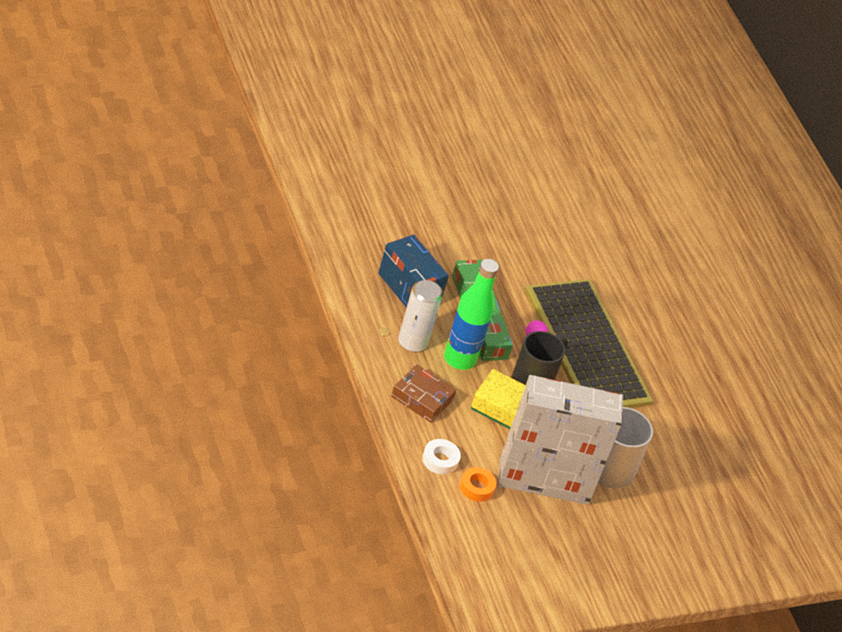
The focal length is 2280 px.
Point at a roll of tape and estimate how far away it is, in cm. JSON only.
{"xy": [440, 464], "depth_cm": 379.0}
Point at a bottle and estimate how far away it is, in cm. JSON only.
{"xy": [472, 319], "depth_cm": 388.7}
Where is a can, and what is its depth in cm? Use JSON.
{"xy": [420, 315], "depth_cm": 391.1}
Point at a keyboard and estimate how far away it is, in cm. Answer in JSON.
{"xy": [589, 340], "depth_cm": 406.9}
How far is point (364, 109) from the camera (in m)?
4.40
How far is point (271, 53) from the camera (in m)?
4.46
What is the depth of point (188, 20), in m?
5.82
